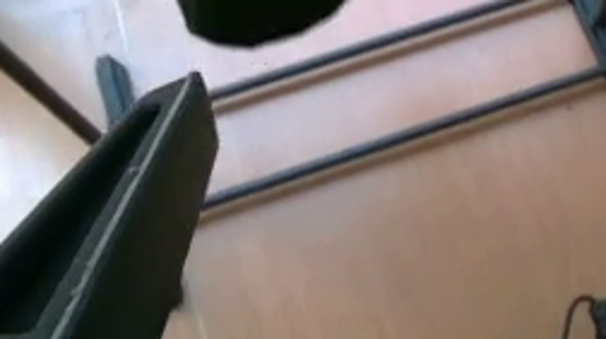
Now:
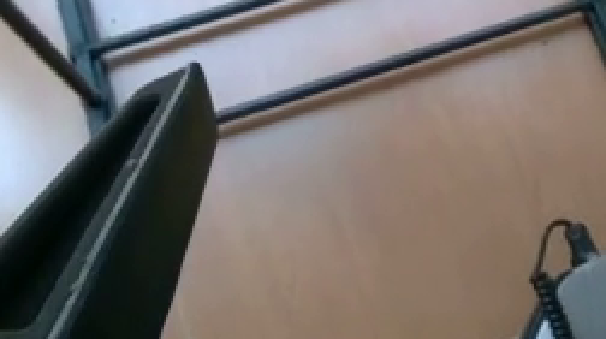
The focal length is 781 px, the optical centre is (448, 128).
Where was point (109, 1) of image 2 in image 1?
[146, 73]
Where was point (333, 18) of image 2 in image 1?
[361, 86]
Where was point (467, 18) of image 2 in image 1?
[492, 84]
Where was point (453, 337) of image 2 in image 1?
out of view
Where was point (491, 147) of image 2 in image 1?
[517, 214]
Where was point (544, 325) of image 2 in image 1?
out of view
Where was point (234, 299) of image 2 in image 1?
out of view
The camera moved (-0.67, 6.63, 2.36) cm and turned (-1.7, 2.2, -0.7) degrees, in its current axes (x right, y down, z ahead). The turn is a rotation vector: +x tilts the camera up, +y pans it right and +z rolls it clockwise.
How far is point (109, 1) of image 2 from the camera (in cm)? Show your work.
Match in image 1: (146, 73)
Lens distortion: small
Corrected for the turn = (146, 73) rotated by (1.7, -2.2, 0.7) degrees = (111, 45)
Shift in y = 45 − 1 = 44 px
Pixels from centre = 45 − 128 = -83 px
Depth = (focal length × move down − pixels from centre × move ahead) / shift = (781 × 6.63 − (-83) × 2.36) / 44 = (5178.03 − (-195.88)) / 44 = 5373.91 / 44 = 122.1 cm
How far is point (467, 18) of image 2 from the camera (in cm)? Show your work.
Match in image 1: (492, 84)
Lens distortion: small
Corrected for the turn = (492, 84) rotated by (1.7, -2.2, 0.7) degrees = (463, 61)
Shift in y = 61 − 18 = 43 px
Pixels from centre = 61 − 128 = -67 px
Depth = (focal length × move down − pixels from centre × move ahead) / shift = (781 × 6.63 − (-67) × 2.36) / 43 = (5178.03 − (-158.12)) / 43 = 5336.15 / 43 = 124.1 cm
